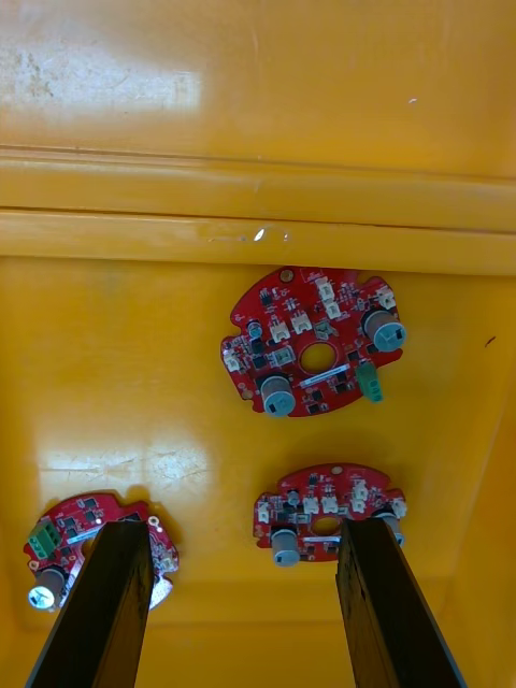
Looking through the camera, pixel (452, 296) is about nine inches away.
Out of pixel (42, 139) and pixel (187, 481), the one further from the camera is pixel (187, 481).
From where the picture was taken, pixel (147, 475) is about ten inches away.
Pixel (402, 346) has a depth from the camera of nine inches.
